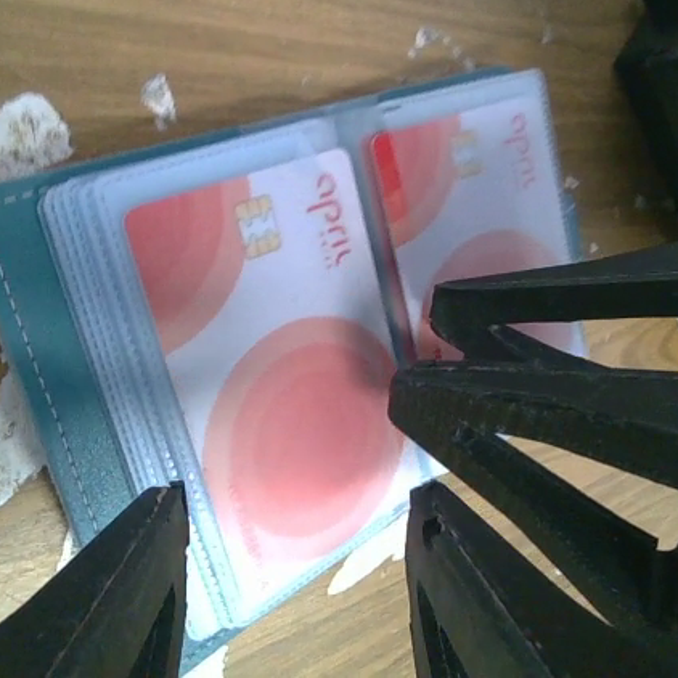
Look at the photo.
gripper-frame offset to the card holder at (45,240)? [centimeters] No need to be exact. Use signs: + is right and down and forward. [-4, -4, 3]
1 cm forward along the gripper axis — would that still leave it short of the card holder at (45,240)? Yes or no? Yes
